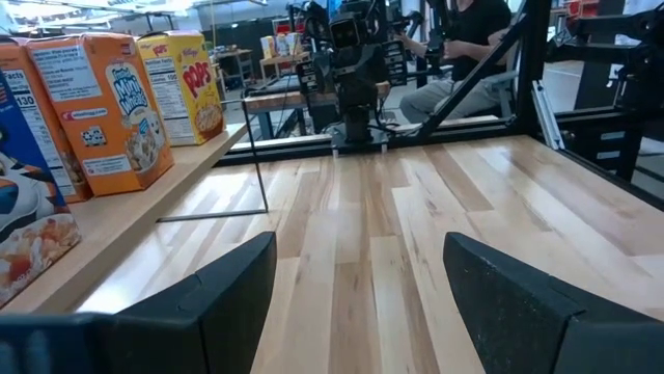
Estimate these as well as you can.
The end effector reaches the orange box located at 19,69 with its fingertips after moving 23.1 cm to the left, 5.5 cm up and 15.0 cm forward.
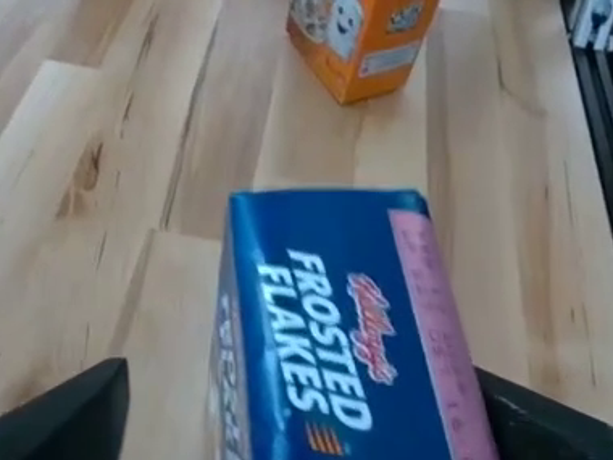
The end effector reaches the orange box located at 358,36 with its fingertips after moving 4.8 cm to the right, 8.7 cm up and 19.2 cm forward.
